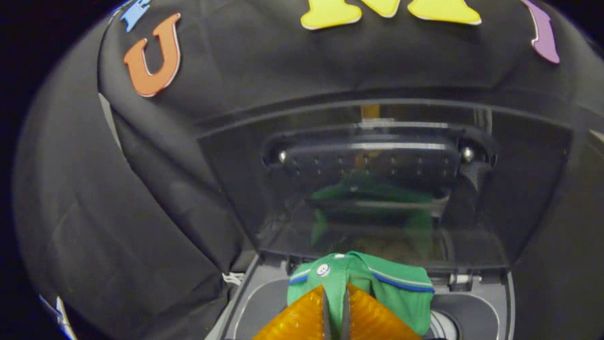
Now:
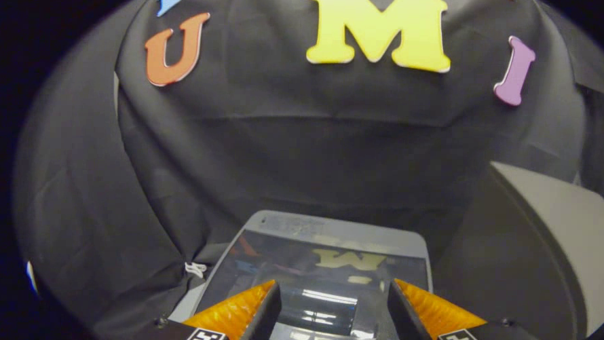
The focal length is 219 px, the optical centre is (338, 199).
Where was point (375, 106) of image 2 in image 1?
[406, 70]
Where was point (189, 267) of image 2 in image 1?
[227, 277]
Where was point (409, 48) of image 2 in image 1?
[425, 0]
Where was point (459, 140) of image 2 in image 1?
[512, 104]
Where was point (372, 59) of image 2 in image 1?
[385, 15]
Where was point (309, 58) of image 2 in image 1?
[307, 25]
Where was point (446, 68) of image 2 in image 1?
[478, 21]
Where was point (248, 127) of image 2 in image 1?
[257, 119]
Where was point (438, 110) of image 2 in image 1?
[481, 68]
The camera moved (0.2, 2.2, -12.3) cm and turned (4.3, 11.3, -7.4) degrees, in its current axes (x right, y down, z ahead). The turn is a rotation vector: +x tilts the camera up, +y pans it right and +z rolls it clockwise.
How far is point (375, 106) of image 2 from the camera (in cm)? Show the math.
In image 1: (406, 70)
Lens distortion: too large to triangulate
Estimated depth ≈ 51.2 cm
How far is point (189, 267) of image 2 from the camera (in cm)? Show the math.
In image 1: (227, 277)
Lens distortion: too large to triangulate
Estimated depth ≈ 89.3 cm
